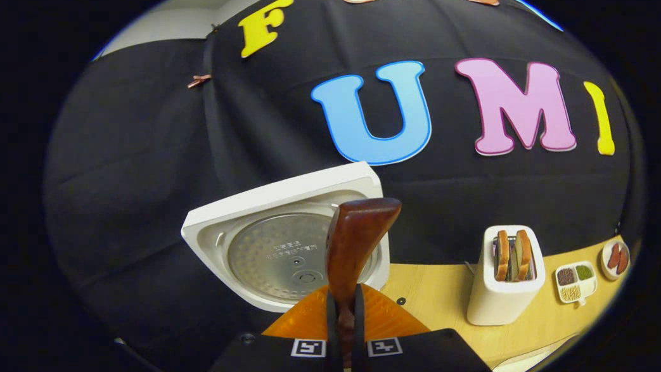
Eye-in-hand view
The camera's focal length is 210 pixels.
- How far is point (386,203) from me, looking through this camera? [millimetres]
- 92 mm
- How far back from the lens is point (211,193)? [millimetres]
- 702 mm
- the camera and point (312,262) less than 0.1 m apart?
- nope
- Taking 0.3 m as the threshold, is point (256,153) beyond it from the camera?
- yep
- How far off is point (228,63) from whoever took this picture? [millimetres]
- 589 mm
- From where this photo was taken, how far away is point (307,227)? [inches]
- 8.7 in
